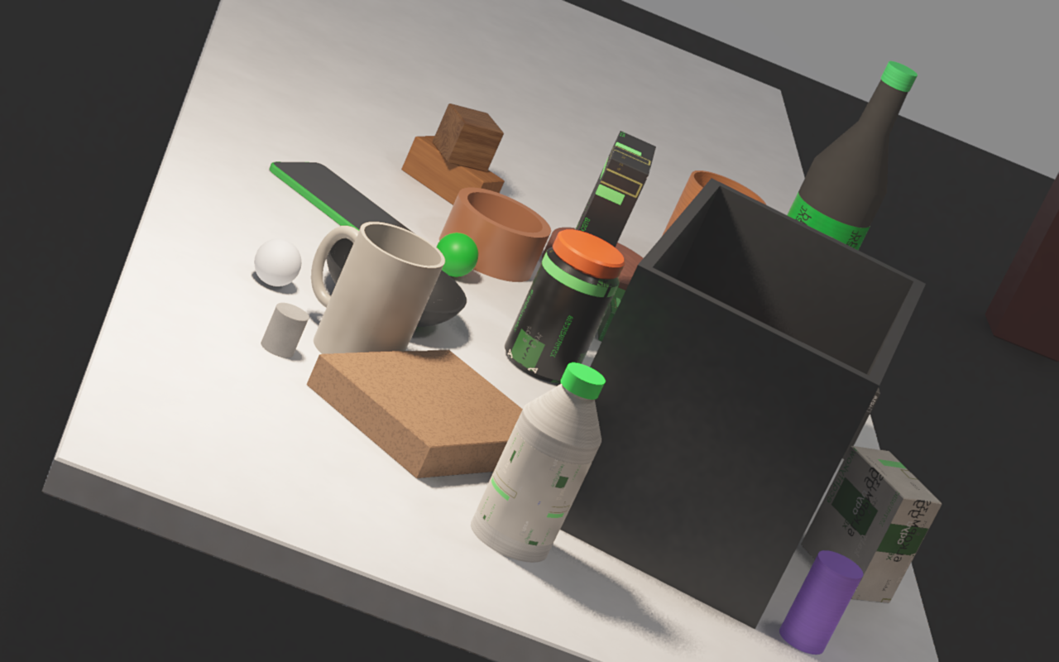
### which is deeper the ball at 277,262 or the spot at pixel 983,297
The spot at pixel 983,297

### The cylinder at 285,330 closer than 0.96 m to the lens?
No

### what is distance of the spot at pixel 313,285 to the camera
2.38 m

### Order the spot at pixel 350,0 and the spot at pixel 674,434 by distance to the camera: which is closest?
The spot at pixel 674,434

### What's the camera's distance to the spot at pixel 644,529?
2.21 m

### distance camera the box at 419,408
2.25 m

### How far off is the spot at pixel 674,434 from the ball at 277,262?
0.41 m

